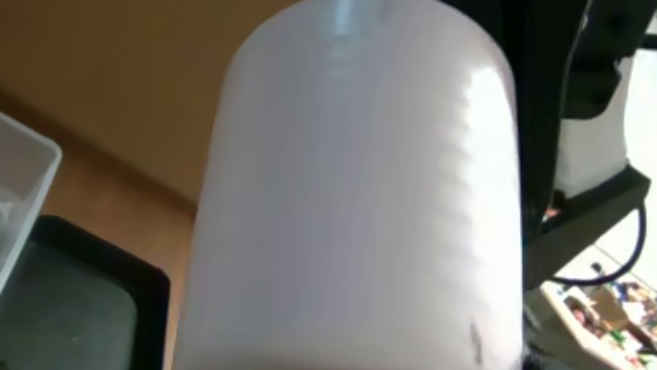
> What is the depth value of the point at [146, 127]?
94.8 cm
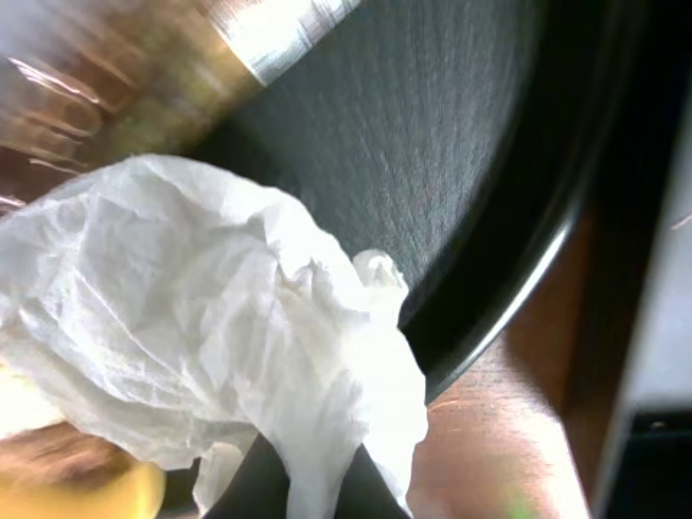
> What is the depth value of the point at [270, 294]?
9.4 cm
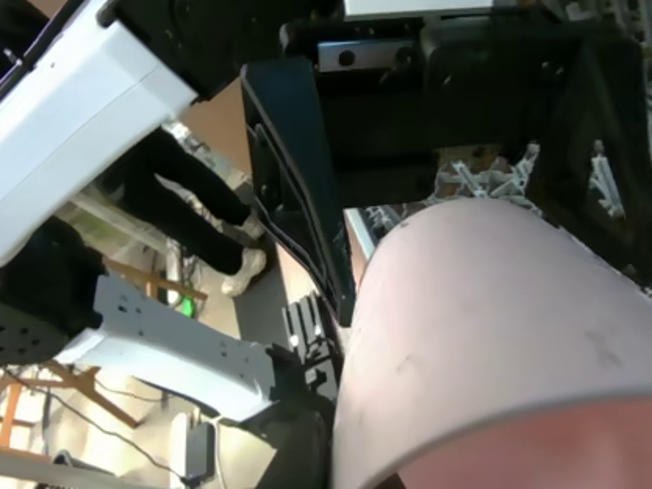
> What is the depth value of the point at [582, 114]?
17.7 cm
